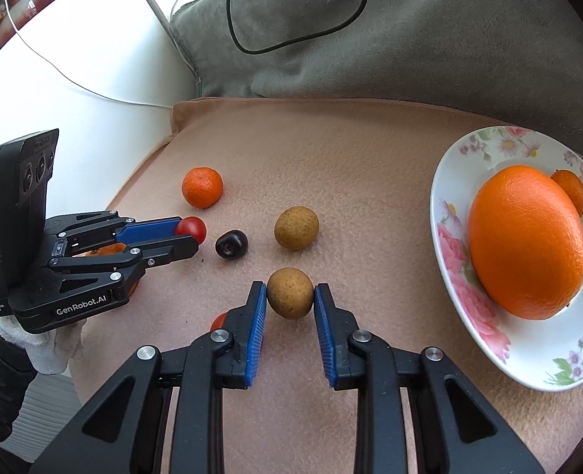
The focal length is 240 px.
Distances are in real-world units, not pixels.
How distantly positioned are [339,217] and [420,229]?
56 millimetres

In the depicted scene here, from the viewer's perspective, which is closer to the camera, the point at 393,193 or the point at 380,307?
the point at 380,307

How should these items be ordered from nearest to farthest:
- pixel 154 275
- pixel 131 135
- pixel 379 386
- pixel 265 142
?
pixel 379 386, pixel 154 275, pixel 265 142, pixel 131 135

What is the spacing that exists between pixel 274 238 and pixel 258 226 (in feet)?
0.065

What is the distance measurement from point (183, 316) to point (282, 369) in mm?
88

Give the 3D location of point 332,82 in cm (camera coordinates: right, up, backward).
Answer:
(4.1, 15.2, -20.2)

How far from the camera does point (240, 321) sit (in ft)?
0.293

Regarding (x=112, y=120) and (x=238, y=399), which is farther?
(x=112, y=120)

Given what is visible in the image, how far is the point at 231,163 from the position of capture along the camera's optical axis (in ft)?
0.818

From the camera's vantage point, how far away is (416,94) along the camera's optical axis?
0.545ft

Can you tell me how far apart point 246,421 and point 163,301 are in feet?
0.396

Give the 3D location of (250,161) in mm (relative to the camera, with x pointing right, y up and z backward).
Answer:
(-42, 78, -238)

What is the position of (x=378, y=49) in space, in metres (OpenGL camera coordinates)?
(0.072, 0.151, -0.144)

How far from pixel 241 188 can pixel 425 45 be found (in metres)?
0.205

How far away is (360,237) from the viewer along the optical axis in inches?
5.96

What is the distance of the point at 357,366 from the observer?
0.068 meters

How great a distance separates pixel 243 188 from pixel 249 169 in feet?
0.079

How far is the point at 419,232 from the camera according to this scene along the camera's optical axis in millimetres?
137

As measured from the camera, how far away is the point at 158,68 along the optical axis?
0.291 metres

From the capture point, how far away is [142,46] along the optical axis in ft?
0.807

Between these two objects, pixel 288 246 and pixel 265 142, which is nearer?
pixel 288 246

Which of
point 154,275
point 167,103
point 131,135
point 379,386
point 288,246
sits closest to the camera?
point 379,386

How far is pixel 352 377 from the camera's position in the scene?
6.4cm
